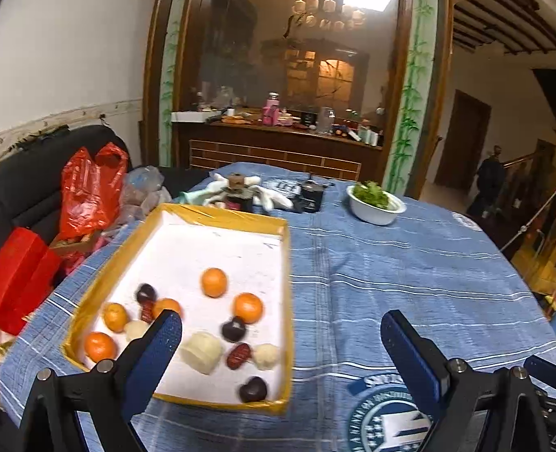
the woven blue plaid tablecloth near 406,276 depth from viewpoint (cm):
39.2
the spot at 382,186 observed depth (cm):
144.8
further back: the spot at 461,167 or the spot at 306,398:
spot at 461,167
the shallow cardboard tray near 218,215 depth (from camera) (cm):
43.0
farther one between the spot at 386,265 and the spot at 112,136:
spot at 112,136
